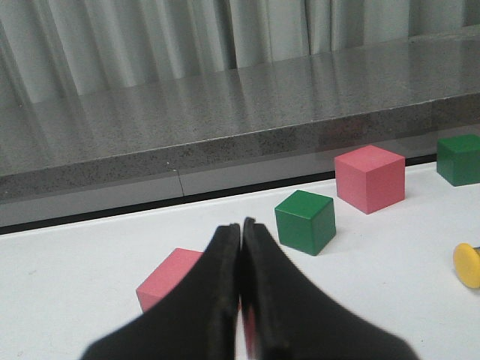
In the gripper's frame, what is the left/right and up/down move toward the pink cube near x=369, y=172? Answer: Move 157 mm right and 89 mm down.
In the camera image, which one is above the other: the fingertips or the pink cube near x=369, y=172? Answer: In the camera image, the pink cube near x=369, y=172 is above the fingertips.
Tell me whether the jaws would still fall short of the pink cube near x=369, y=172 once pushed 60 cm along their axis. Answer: No
